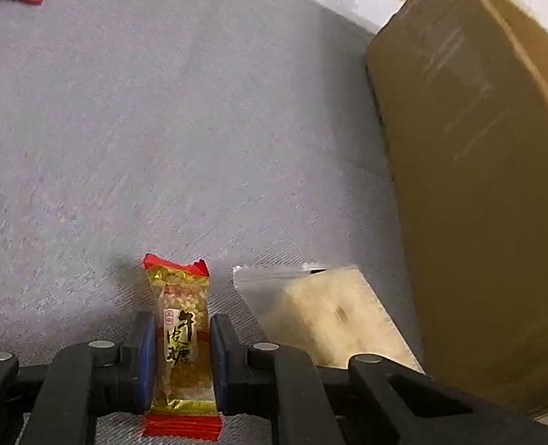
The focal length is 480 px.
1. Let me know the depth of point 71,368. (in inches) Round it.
3 inches
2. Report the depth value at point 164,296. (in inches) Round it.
6 inches
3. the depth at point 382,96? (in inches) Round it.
15 inches
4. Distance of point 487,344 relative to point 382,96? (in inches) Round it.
9 inches
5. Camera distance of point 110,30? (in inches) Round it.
10 inches
